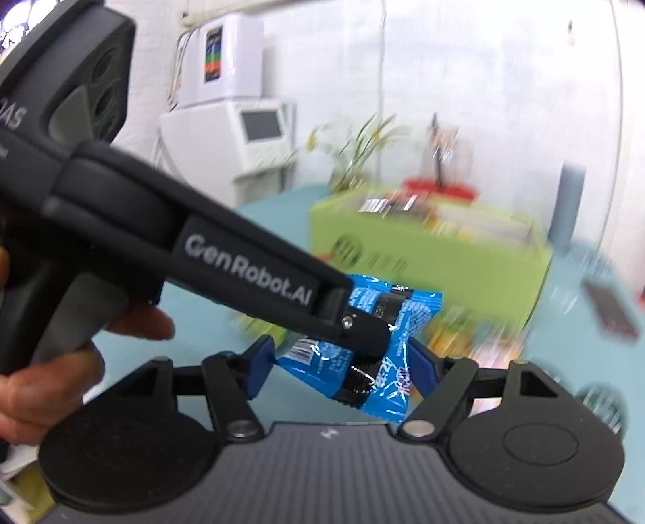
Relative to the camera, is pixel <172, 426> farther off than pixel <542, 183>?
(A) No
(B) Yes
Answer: (A)
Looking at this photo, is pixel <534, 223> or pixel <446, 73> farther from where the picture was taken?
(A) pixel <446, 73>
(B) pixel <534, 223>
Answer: (A)
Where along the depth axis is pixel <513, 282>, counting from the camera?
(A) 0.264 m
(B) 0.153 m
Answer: (A)
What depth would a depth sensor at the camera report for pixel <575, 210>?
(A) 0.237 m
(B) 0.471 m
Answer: (B)
